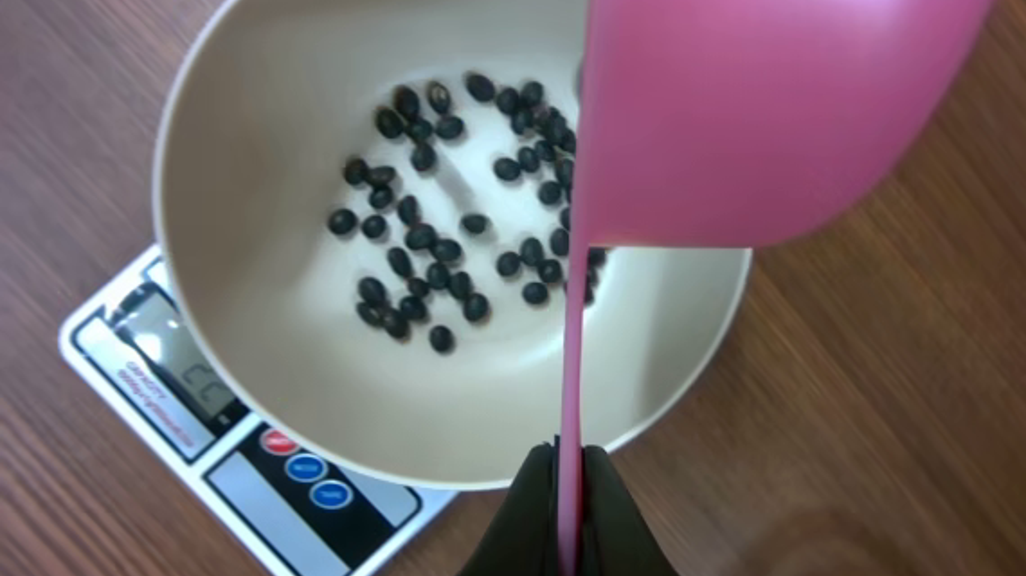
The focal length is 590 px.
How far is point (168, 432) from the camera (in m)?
0.221
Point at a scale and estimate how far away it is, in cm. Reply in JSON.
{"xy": [321, 521], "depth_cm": 22.6}
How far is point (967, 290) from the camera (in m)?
0.305
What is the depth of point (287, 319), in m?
0.191
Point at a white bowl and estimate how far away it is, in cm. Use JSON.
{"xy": [366, 15], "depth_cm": 18.8}
